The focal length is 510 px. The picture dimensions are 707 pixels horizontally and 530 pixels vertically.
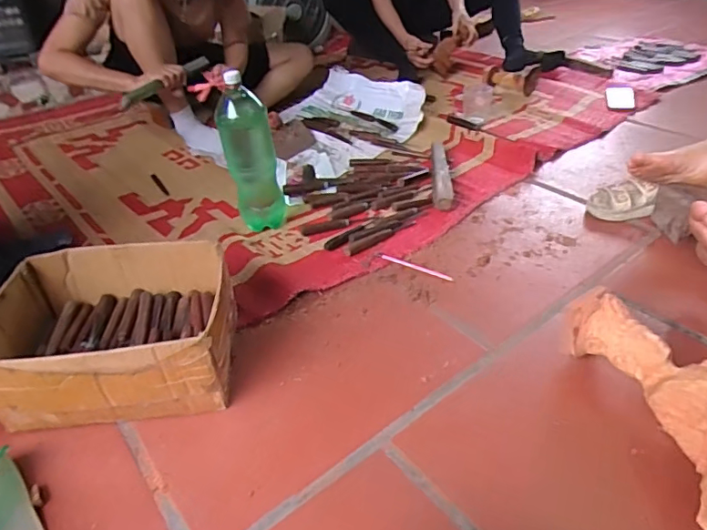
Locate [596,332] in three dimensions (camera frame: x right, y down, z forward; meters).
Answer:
(0.340, 0.095, 0.721)

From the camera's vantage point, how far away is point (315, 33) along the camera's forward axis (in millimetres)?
2679

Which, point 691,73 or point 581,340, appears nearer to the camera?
point 581,340

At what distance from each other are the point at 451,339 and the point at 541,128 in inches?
39.31

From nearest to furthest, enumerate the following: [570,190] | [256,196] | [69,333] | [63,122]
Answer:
[69,333] → [256,196] → [570,190] → [63,122]

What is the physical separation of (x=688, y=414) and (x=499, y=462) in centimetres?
22.5

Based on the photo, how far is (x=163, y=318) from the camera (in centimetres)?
84.2

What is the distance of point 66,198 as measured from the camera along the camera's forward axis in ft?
4.61

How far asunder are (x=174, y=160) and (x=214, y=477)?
1.18 meters

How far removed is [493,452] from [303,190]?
0.86m

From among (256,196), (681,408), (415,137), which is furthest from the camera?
(415,137)

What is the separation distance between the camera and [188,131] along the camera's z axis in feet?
5.38

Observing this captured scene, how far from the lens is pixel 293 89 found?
1.98 metres

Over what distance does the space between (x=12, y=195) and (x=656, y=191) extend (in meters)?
1.68

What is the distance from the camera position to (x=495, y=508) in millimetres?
613

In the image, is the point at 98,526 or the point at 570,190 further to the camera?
the point at 570,190

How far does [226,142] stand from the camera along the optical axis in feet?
3.53

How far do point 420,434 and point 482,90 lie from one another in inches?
51.40

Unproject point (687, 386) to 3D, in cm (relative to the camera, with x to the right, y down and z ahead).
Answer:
(40.5, 14.7, 62.4)

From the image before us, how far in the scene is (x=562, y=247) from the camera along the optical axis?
1063 mm

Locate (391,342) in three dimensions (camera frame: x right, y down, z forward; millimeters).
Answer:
(64, 132, 872)

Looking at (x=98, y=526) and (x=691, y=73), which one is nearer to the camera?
(x=98, y=526)

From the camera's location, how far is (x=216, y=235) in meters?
1.23
